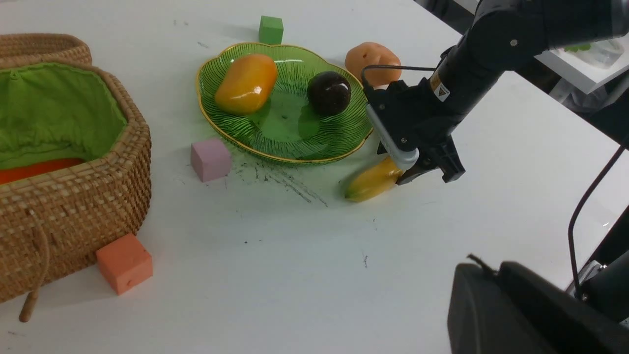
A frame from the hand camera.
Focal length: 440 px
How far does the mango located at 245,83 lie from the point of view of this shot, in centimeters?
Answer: Roughly 57.9 centimeters
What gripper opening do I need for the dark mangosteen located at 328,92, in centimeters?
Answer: Roughly 6.1 centimeters
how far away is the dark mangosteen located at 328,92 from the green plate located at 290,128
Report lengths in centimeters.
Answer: Roughly 7.2 centimeters
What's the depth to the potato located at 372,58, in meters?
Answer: Roughly 0.695 meters
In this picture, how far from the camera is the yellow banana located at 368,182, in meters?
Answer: Roughly 0.542 meters
